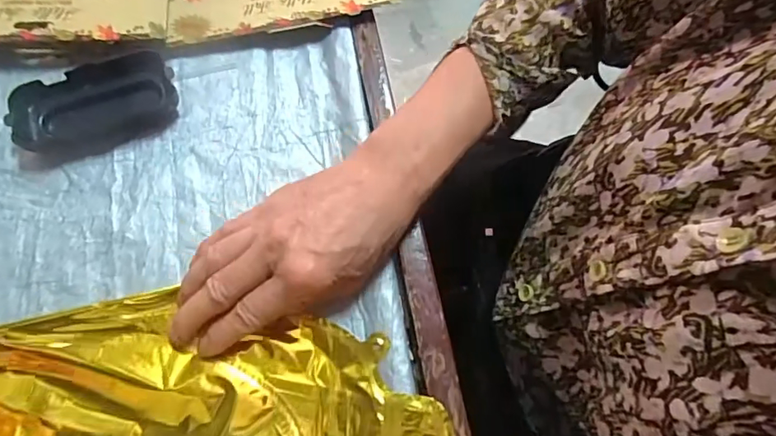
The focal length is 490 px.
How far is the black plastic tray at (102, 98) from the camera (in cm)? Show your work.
Endpoints: (10, 136), (174, 84)
Real span ≈ 12.7 cm
Span in pixels = √((174 - 10)² + (136 - 84)²) = 172 px
Distance from the camera = focal length × real span / span in pixels = 490 × 12.7 / 172 = 36.2 cm
